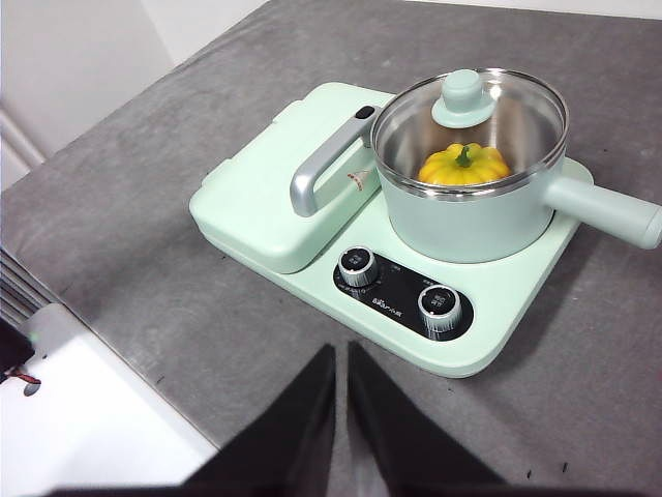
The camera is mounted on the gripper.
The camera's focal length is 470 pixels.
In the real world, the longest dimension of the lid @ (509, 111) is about 15.4 cm.
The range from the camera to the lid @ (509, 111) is 40.7 cm.
